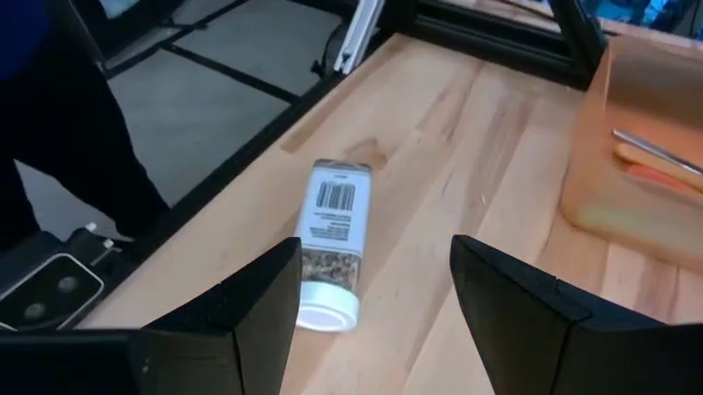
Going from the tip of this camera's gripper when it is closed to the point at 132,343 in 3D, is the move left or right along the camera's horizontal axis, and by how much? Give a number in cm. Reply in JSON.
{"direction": "left", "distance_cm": 3.2}

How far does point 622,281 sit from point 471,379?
13.0 cm

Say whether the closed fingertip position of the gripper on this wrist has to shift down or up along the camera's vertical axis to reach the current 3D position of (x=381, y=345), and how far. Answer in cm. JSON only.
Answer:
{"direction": "down", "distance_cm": 7.1}

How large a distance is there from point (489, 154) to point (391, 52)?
0.186 metres

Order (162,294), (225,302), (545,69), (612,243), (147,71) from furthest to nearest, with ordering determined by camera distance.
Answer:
(147,71), (545,69), (612,243), (162,294), (225,302)

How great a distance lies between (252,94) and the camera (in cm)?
168.2

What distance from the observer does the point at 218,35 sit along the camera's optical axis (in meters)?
2.020

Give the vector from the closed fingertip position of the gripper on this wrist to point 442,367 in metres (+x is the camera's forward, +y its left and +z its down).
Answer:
(0.097, -0.043, 0.081)

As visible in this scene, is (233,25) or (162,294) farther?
(233,25)

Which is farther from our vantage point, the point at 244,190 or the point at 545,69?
the point at 545,69

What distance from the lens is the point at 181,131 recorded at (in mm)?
1509

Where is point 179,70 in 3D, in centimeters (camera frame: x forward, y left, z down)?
(179.7, 86.2, -63.2)

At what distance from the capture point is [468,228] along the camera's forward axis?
0.266 metres

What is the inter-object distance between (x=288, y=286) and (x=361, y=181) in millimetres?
158

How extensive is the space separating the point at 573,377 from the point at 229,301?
0.207ft

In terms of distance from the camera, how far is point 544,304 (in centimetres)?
6.8

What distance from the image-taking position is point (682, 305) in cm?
23.0

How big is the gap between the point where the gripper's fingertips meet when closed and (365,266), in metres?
0.140

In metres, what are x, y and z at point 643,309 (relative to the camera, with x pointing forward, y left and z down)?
(0.227, -0.188, 0.074)

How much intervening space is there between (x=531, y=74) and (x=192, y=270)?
0.390m

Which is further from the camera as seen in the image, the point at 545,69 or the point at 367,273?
the point at 545,69

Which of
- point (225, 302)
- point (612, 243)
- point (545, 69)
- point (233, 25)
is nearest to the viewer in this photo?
point (225, 302)

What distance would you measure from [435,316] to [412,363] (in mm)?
33

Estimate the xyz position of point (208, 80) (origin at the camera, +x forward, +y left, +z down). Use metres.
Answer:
(1.748, 0.697, -0.565)

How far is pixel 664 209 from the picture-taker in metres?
0.229

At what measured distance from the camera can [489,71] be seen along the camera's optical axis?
0.397 metres

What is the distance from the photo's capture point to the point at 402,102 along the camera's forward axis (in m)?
0.361
